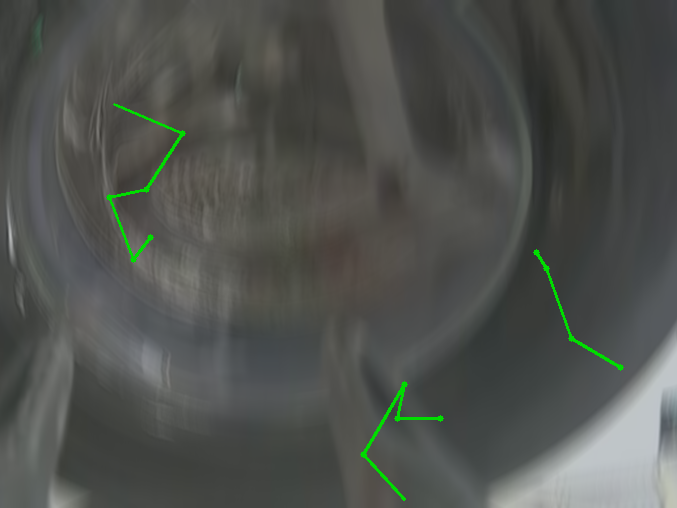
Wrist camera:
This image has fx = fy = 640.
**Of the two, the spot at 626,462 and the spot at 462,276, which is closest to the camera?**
Going with the spot at 462,276.

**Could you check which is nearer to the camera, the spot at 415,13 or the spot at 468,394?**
Pretty sure it's the spot at 415,13.

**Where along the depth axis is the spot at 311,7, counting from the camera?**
Its depth is about 373 mm.

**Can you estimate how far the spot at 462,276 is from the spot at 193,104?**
Straight line: 207 mm.

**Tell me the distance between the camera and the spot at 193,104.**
Roughly 418 mm.

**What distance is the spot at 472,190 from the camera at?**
The camera is 417 mm from the spot at 472,190.

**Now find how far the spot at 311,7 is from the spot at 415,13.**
Straight line: 57 mm.

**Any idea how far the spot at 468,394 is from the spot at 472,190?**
The distance is about 133 mm.

